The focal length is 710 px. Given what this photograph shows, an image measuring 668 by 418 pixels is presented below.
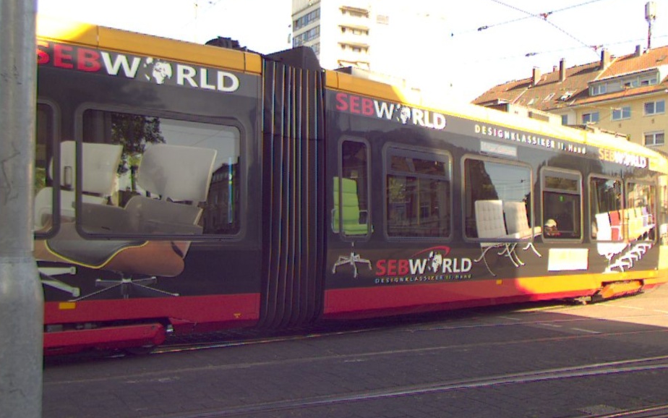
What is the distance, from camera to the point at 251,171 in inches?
321

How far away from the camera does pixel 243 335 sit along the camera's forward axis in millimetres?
8779

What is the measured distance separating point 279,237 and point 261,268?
0.41 m

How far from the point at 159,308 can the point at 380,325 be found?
3.66 m

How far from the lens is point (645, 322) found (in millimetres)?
10669

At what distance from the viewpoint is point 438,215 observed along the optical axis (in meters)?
11.5

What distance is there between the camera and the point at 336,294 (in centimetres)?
891

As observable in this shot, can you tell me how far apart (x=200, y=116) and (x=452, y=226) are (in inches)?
179

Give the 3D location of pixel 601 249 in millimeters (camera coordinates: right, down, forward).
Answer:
(5230, 756, 14052)

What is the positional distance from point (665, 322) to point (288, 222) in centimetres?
621

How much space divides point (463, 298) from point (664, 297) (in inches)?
235

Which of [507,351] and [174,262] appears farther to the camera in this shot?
[507,351]

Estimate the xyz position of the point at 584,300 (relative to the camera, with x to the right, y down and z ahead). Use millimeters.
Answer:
(4802, 1684, 13724)

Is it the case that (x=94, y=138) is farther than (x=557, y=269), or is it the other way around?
(x=557, y=269)

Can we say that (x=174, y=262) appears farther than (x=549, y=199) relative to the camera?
No

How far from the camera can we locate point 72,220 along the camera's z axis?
674cm

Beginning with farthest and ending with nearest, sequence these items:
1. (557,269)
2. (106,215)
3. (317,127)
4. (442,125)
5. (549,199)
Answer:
(549,199) > (557,269) > (442,125) > (317,127) > (106,215)

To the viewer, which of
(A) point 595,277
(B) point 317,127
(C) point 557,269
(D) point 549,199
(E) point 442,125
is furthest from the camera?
(D) point 549,199

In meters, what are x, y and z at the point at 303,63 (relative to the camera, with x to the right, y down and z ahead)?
(-0.41, -1.85, 9.44)

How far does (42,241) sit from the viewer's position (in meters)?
6.56

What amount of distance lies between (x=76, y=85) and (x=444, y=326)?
560cm

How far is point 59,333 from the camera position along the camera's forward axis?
21.7 feet

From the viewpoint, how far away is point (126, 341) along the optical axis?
23.8 ft
